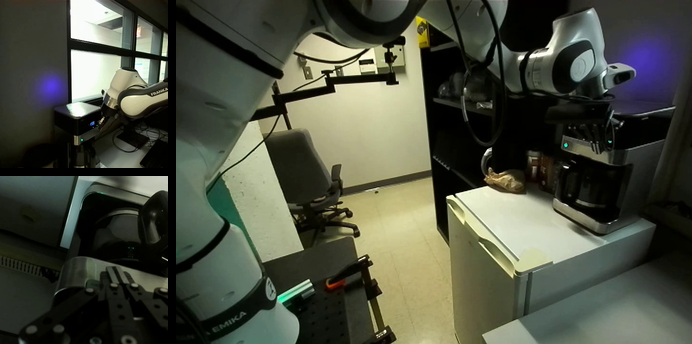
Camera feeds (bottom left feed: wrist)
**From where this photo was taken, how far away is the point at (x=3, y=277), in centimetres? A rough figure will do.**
57 cm

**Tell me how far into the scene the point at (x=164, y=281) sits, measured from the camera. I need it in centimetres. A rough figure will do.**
18 cm

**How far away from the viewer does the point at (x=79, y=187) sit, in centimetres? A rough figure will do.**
38 cm

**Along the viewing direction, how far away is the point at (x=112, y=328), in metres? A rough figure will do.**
0.08 m

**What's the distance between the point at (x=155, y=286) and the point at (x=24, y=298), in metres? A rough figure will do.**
0.46 m

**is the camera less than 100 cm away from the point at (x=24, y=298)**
Yes

